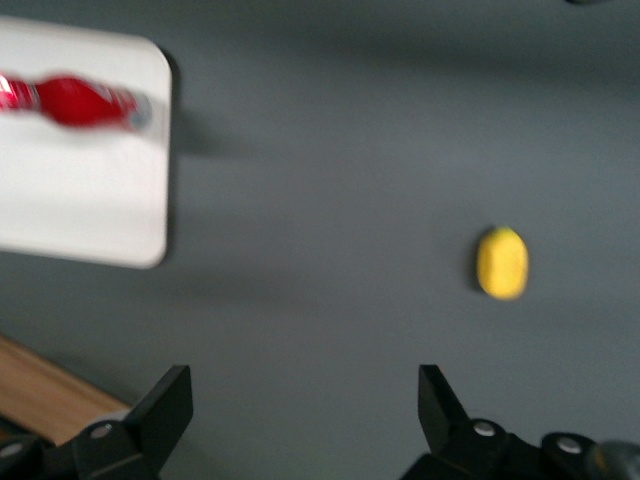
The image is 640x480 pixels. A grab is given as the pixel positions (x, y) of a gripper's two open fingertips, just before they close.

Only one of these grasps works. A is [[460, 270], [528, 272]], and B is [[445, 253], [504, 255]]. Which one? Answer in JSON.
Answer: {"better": "A", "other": "finger_hits_object"}

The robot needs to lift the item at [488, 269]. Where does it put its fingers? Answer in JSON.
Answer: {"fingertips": [[464, 279], [526, 253]]}

